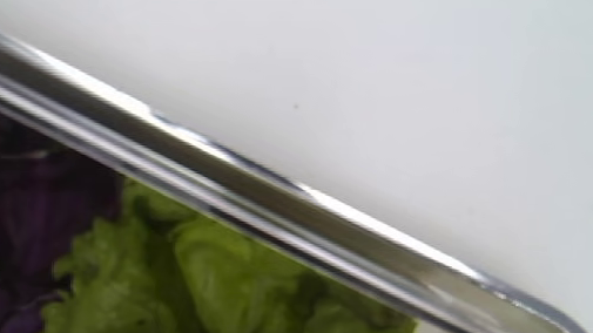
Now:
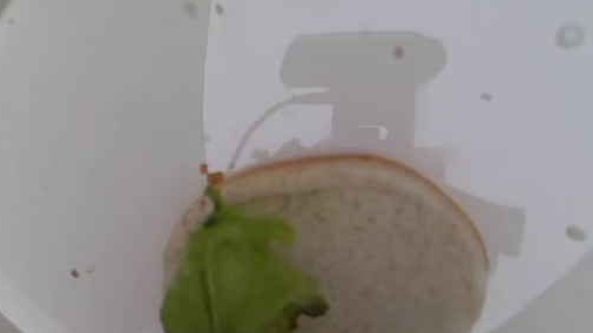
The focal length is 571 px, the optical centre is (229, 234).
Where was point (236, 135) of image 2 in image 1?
out of view
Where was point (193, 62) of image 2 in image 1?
out of view
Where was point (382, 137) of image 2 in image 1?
out of view
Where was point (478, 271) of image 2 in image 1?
out of view
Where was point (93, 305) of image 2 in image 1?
out of view
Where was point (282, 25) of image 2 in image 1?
out of view
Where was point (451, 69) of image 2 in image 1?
out of view
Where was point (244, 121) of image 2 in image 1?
out of view
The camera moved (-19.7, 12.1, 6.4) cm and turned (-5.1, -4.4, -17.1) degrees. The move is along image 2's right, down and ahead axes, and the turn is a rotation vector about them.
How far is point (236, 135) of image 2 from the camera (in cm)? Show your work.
Match in image 1: out of view, so can't triangulate
Depth ~ 16.0 cm
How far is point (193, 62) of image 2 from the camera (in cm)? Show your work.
Match in image 1: out of view, so can't triangulate
Depth ~ 15.8 cm
